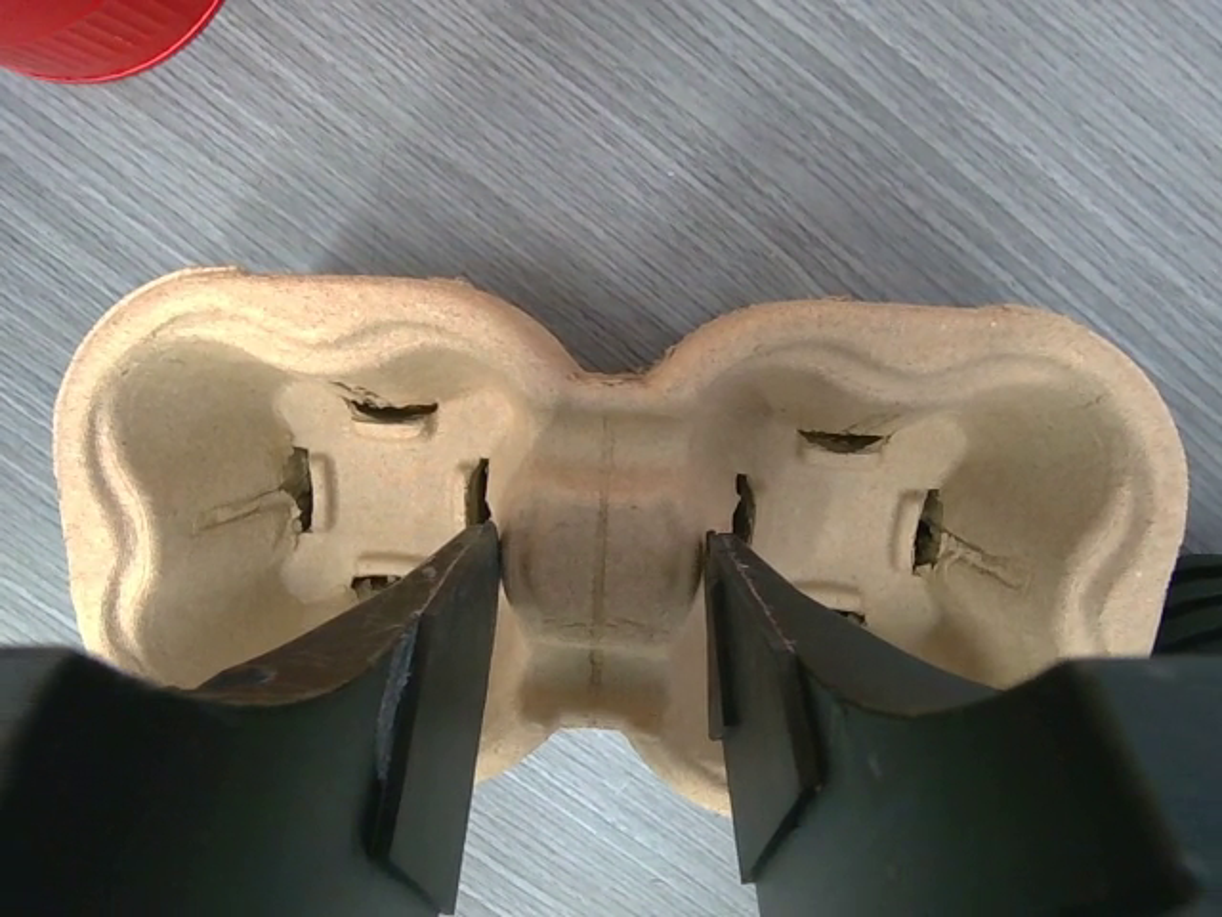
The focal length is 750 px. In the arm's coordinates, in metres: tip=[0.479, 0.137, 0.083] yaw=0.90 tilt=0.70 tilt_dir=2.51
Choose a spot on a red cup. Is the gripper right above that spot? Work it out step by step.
Red cup: at (52, 39)
Spot straight below the gripper: (599, 548)
Gap right in the image ≈ -0.129 m
Gap up in the image ≈ 0.110 m
Image right, in the arm's axes = (cos(yaw), sin(yaw)) = (cos(0.90), sin(0.90)) = (0.622, 0.783)
Image up, in the arm's axes = (-sin(yaw), cos(yaw)) = (-0.783, 0.622)
Move = gap right × image right + gap up × image up = -0.129 × (0.622, 0.783) + 0.110 × (-0.783, 0.622) = (-0.166, -0.033) m
Target = tip + move = (0.479, 0.137) + (-0.166, -0.033) = (0.313, 0.104) m
Length of the move = √((-0.166)² + (-0.033)²) = 0.169 m
Lined up (within 0.02 m)? 0.169 ≥ 0.02, so no
